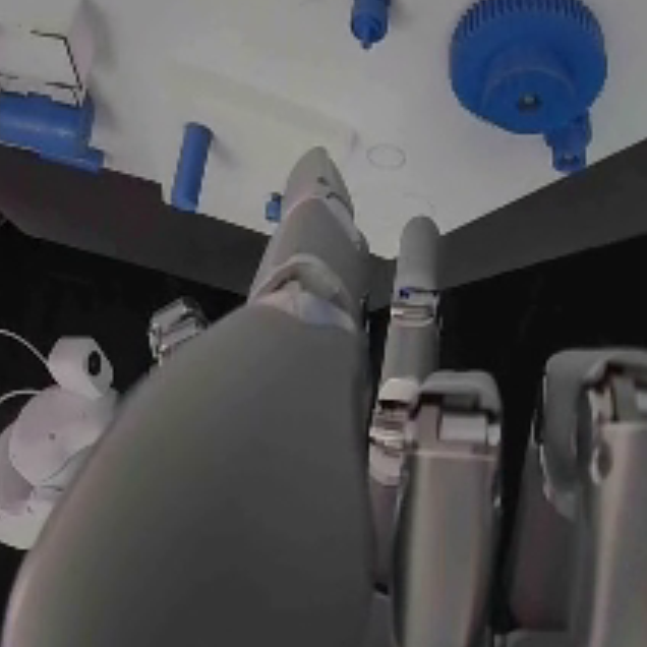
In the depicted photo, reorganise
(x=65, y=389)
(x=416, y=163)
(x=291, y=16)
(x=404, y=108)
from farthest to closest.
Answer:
(x=65, y=389) → (x=416, y=163) → (x=404, y=108) → (x=291, y=16)

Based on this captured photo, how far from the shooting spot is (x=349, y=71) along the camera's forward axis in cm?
17.4

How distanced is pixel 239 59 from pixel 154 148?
0.388 feet

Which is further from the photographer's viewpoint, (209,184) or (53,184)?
(53,184)

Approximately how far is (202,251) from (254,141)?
0.31 meters

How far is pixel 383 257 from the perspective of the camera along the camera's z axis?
1.296 feet

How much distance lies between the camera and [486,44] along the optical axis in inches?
5.12

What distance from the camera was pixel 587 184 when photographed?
0.22 meters

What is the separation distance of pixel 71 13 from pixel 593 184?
28.4 cm

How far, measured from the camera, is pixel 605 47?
126 mm

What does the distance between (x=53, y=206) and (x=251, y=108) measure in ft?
1.25

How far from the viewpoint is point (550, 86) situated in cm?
12.6

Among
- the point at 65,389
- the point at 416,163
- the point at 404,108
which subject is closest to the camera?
the point at 404,108

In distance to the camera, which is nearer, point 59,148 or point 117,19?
point 117,19

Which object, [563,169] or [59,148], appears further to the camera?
[59,148]

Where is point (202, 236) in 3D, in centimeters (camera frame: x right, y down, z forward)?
(-13.7, -8.1, 44.7)

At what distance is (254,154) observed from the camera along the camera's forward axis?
0.23 metres

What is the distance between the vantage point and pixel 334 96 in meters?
0.19

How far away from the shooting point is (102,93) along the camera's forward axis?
8.06 inches

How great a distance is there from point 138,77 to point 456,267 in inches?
12.25

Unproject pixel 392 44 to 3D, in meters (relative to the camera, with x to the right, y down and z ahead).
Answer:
(0.030, -0.093, 0.155)

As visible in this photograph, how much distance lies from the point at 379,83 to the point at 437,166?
6.9 centimetres

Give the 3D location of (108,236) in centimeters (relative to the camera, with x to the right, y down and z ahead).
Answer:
(-29.9, -10.1, 51.4)
